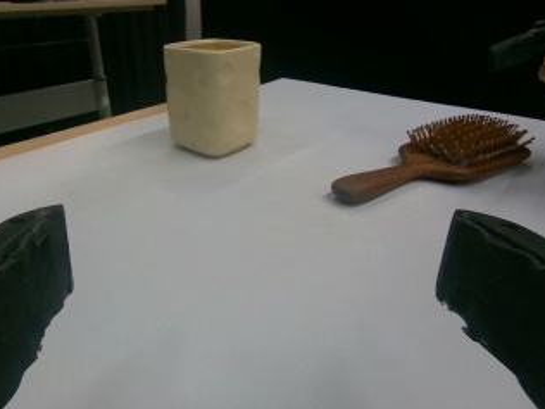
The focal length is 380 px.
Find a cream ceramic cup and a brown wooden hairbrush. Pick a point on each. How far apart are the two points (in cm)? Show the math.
Cream ceramic cup: at (212, 64), depth ≈ 35.2 cm
Brown wooden hairbrush: at (461, 147), depth ≈ 36.5 cm
Gap across the image ≈ 25.5 cm
Depth gap = 36.5 − 35.2 = 1.3 cm
Distance = √(gap across the image² + depth gap²) = √(25.5² + 1.3²) = 25.5 cm
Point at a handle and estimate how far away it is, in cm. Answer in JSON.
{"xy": [359, 187], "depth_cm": 31.5}
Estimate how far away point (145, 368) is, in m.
0.18
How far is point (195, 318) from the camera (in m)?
0.21
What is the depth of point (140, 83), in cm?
244.3
